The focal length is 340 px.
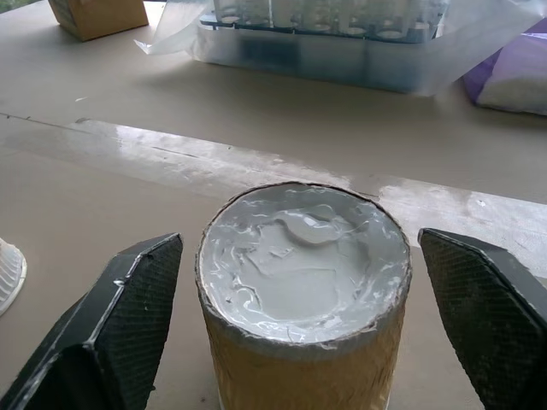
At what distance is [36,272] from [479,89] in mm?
327

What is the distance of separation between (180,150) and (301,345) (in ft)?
0.686

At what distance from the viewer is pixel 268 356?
0.227ft

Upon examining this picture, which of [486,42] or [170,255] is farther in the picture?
[486,42]

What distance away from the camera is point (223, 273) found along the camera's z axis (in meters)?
0.079

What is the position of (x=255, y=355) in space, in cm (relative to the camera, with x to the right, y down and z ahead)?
(-0.3, 3.2, 7.1)

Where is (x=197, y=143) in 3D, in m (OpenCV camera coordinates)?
(-0.055, -0.048, 0.254)

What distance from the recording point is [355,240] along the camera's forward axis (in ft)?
0.272

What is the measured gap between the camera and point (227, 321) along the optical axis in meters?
0.071

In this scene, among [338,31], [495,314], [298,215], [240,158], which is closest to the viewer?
[495,314]

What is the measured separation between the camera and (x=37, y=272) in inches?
6.97

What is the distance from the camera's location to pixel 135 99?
321mm

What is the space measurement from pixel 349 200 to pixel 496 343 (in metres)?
0.045

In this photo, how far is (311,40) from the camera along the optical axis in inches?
11.65

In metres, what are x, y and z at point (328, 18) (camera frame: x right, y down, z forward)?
(0.049, -0.158, 0.279)

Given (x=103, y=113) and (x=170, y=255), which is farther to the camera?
(x=103, y=113)

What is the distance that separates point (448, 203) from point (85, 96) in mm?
337

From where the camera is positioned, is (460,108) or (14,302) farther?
(460,108)

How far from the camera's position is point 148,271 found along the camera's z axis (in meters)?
0.078

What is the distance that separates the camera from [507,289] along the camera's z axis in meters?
0.063

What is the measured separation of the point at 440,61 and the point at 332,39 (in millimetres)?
90

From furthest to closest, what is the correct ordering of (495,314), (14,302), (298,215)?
(14,302), (298,215), (495,314)
